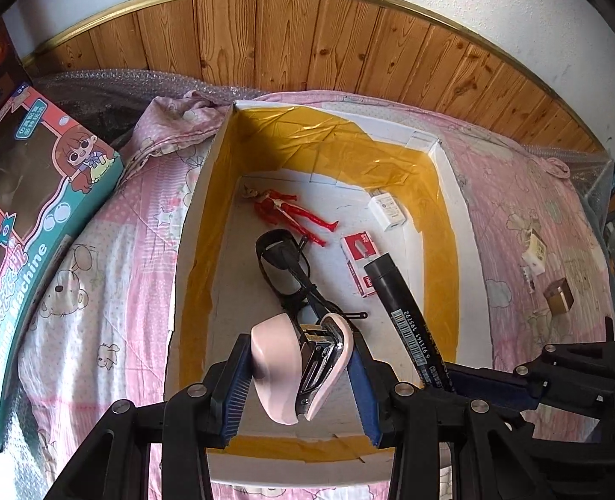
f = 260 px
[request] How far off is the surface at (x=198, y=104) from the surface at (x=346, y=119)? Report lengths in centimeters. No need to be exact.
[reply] approx. 27 cm
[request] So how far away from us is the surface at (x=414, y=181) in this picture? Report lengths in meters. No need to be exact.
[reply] approx. 0.30 m
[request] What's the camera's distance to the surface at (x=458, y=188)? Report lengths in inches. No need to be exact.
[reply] approx. 8 in
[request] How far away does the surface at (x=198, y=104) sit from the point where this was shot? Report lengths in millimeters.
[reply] approx. 360 mm
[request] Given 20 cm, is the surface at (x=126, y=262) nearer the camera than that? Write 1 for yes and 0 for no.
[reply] 0
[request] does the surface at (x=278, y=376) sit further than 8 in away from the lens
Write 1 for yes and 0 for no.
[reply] 0
